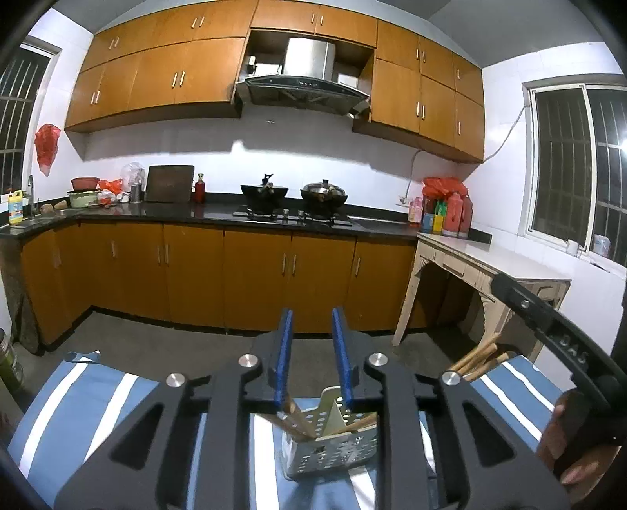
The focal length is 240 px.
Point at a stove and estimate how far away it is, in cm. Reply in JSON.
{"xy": [284, 216], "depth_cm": 145.6}
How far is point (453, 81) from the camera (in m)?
1.373
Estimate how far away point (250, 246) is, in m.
1.334
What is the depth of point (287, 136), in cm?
171.5
